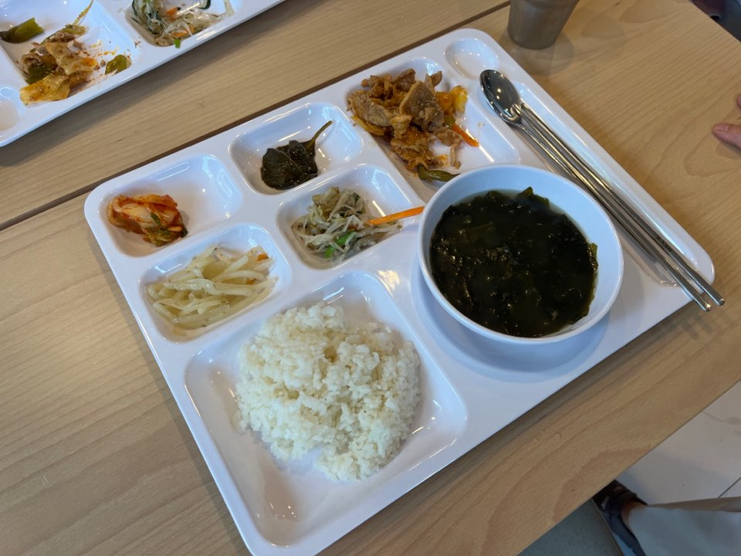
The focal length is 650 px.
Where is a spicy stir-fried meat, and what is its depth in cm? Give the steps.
Position in the image: (411, 115)
Edge pixels: (356, 90), (460, 141)
Span in the image = sqrt((460 - 356)^2 + (141 - 90)^2) = 116 px
Actual span: about 8.7 cm
Distance = focal length * actual span / span in the image = 650 * 8.7 / 116 = 48.7 cm
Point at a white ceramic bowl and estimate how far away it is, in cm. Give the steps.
Position in the image: (558, 201)
Edge pixels: (434, 194), (621, 277)
Span in the image = sqrt((621 - 434)^2 + (277 - 194)^2) = 205 px
Actual span: about 12.9 cm
Distance = focal length * actual span / span in the image = 650 * 12.9 / 205 = 40.9 cm
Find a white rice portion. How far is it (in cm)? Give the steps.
Position in the image: (329, 391)
Edge pixels: (241, 352), (411, 425)
Span in the image = sqrt((411 - 241)^2 + (425 - 352)^2) = 185 px
Actual span: about 11.0 cm
Distance = focal length * actual span / span in the image = 650 * 11.0 / 185 = 38.6 cm
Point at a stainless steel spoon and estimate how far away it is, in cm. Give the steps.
Position in the image: (593, 183)
Edge pixels: (482, 74), (722, 303)
Span in the image = sqrt((722 - 482)^2 + (303 - 74)^2) = 332 px
Actual span: about 23.7 cm
Distance = focal length * actual span / span in the image = 650 * 23.7 / 332 = 46.4 cm
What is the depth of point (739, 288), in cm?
43.4
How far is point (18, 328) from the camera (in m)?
0.418
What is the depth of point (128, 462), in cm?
38.1
